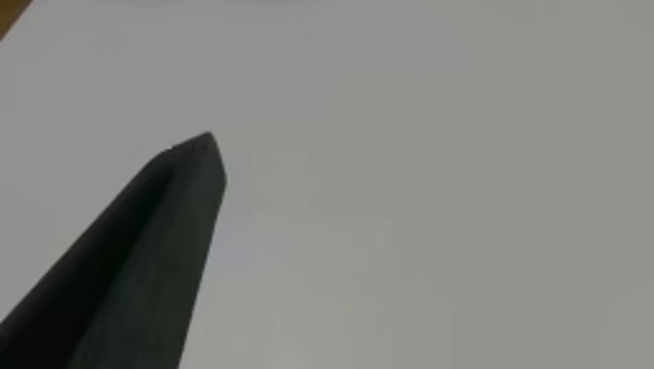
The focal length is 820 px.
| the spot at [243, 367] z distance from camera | 27.3 centimetres. |
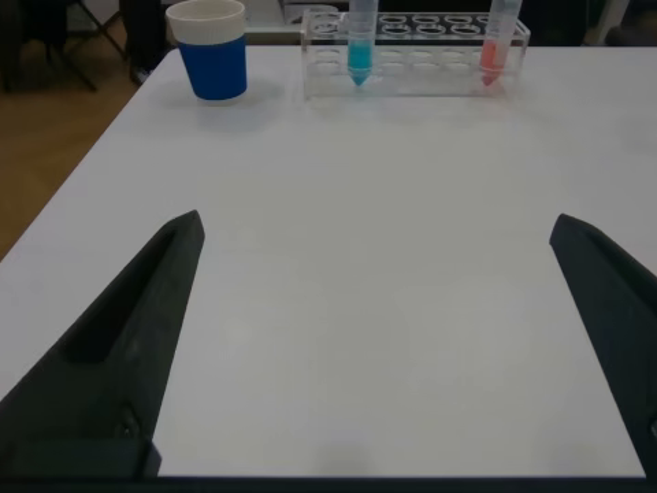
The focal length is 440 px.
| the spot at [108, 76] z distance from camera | 229.7 centimetres. |
